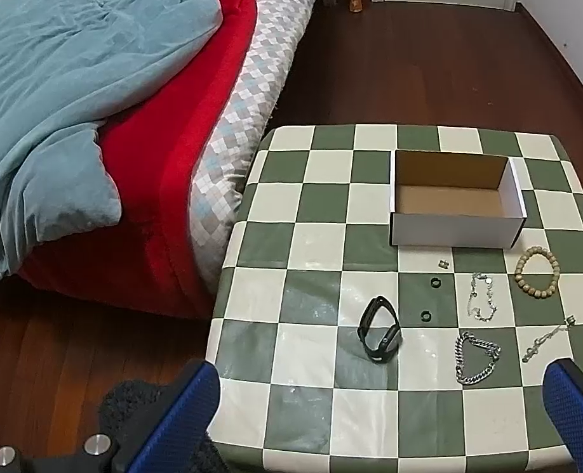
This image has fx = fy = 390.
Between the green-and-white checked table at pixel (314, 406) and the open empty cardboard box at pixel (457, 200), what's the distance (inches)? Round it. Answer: Looks like 15 in.
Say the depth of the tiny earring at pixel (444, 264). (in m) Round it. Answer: It's roughly 0.50 m from the lens.
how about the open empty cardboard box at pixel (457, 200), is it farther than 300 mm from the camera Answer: Yes
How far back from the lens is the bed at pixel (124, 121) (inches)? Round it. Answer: It's about 29 in away.
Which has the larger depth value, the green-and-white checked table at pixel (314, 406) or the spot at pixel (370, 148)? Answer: Farther: the spot at pixel (370, 148)
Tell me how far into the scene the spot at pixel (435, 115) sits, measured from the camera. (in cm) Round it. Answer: The depth is 136 cm.
